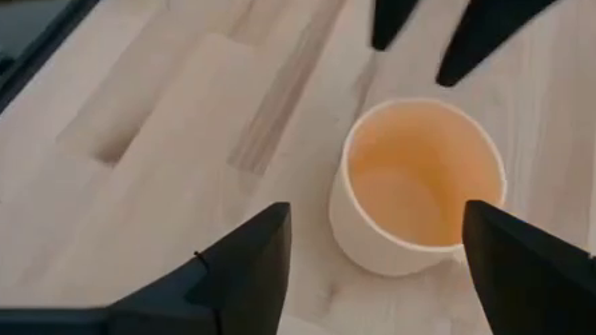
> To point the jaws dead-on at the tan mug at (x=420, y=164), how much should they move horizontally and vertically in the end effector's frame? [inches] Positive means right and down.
+1.9, +2.4
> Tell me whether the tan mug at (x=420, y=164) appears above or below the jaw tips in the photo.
above
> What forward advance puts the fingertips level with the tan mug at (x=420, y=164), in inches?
7.0
